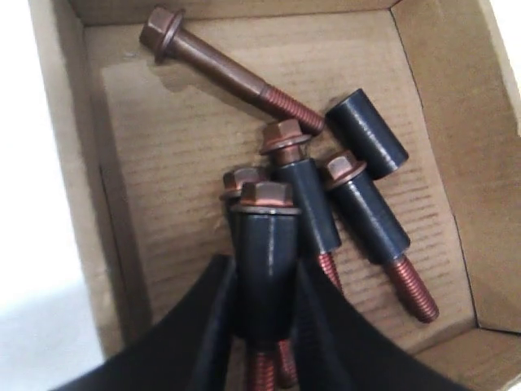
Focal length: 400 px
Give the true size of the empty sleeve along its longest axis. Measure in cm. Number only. 3.2
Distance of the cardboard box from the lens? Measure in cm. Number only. 16.6
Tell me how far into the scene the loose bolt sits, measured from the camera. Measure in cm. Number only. 13.7
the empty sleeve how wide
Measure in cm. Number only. 1.6
